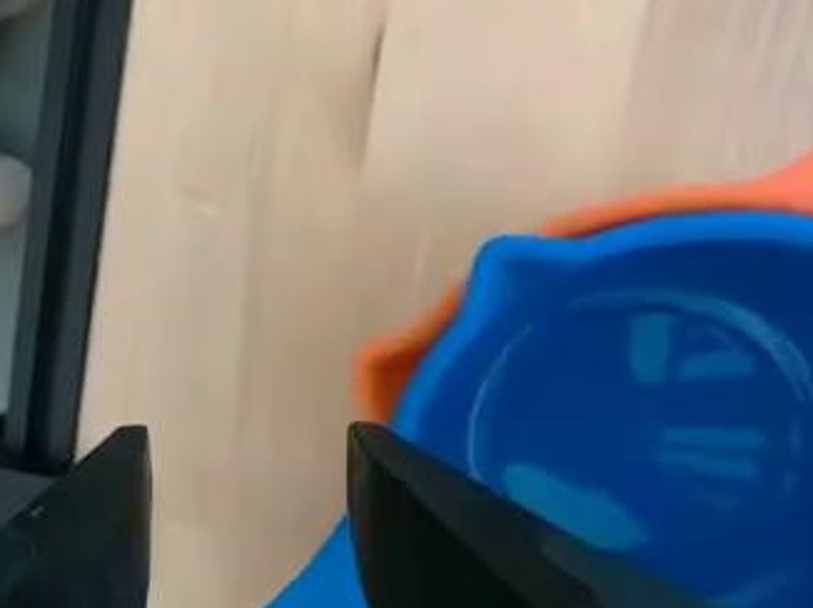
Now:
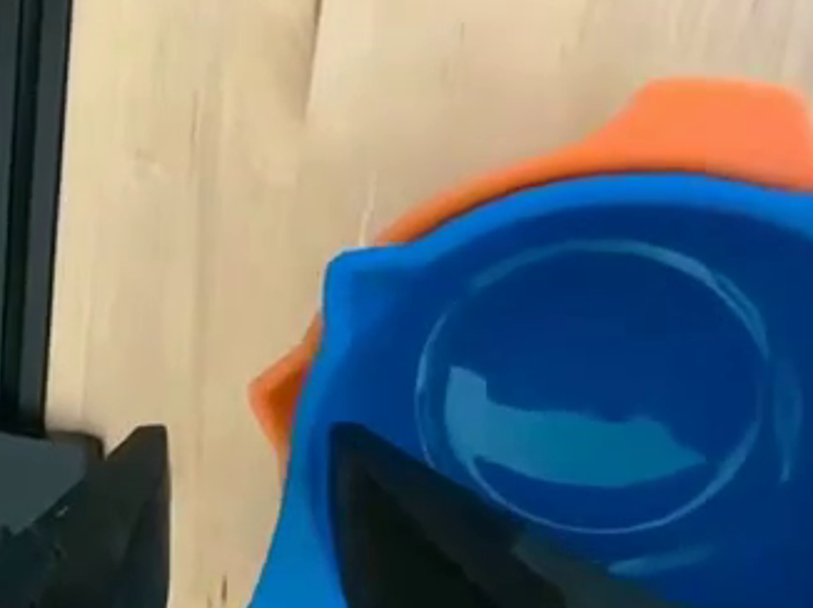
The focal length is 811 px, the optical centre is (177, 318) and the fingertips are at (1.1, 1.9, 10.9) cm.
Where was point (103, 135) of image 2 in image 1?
[153, 168]
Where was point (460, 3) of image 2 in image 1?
[520, 57]
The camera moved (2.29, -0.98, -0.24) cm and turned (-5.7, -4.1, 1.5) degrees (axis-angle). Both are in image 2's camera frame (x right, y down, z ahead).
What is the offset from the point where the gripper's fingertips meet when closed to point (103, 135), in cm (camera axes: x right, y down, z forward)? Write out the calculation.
Same point in image 1: (153, 168)
Lens distortion: small
Corrected for the turn = (153, 168) rotated by (5.7, 4.1, -1.5) degrees = (206, 83)
Parallax in x = 206 - 103 = 103 px
Pixels from centre = 206 - 177 = 29 px
Depth = (focal length * move right - pixels from centre * move ahead) / parallax = (811 * 2.29 - 29 * (-0.24)) / 103 = (1857.19 - (-6.96)) / 103 = 1864.15 / 103 = 18.1 cm
Right of the camera = (x - centre x) * depth / focal length = (103 - 177) * 18.1 / 811 = -1.7 cm
Down from the camera = (y - centre y) * depth / focal length = (135 - 318) * 18.1 / 811 = -4.1 cm
Offset = (right, down, depth) - fingertips = (-1.7, -4.1, 18.1) - (1.1, 1.9, 10.9) = (-2.8, -6.0, 7.2) cm
If I closed now, would that point be between the fingertips? no
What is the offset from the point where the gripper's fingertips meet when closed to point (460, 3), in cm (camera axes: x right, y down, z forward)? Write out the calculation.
Same point in image 1: (520, 57)
Lens distortion: small
Corrected for the turn = (520, 57) rotated by (5.7, 4.1, -1.5) degrees = (597, -57)
Parallax in x = 597 - 460 = 137 px
Pixels from centre = 597 - 177 = 420 px
Depth = (focal length * move right - pixels from centre * move ahead) / parallax = (811 * 2.29 - 420 * (-0.24)) / 137 = (1857.19 - (-100.8)) / 137 = 1957.99 / 137 = 14.3 cm
Right of the camera = (x - centre x) * depth / focal length = (460 - 177) * 14.3 / 811 = 5.0 cm
Down from the camera = (y - centre y) * depth / focal length = (3 - 318) * 14.3 / 811 = -5.6 cm
Offset = (right, down, depth) - fingertips = (5.0, -5.6, 14.3) - (1.1, 1.9, 10.9) = (3.9, -7.5, 3.4) cm
If I closed now, would that point be between the fingertips? no
